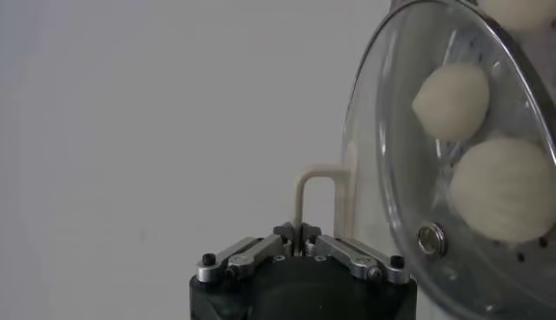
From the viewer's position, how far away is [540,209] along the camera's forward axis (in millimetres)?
179

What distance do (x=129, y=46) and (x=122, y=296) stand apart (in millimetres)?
489

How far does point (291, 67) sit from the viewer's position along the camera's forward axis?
555mm

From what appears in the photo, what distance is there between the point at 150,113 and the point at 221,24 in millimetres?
216

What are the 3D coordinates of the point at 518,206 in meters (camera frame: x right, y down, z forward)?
(0.154, 0.027, 0.182)

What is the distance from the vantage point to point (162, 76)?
54.5cm

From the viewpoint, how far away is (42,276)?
21.87 inches

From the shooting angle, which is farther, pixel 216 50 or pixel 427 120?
pixel 216 50

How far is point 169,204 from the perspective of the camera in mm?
561

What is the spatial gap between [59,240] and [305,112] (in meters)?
0.54

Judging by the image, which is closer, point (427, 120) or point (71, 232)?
point (427, 120)

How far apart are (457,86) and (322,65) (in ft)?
1.15

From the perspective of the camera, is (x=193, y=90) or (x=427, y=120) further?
(x=193, y=90)

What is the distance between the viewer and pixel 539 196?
178 mm

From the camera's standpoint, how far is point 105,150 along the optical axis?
54.8 centimetres

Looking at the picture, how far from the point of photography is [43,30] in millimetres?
533

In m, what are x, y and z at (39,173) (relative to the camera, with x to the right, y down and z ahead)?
(-0.458, 0.017, 0.544)

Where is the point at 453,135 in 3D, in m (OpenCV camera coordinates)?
(0.156, -0.026, 0.254)

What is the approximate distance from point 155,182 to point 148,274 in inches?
7.33

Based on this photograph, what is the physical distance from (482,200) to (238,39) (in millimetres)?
491

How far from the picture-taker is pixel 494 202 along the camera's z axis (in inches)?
7.46
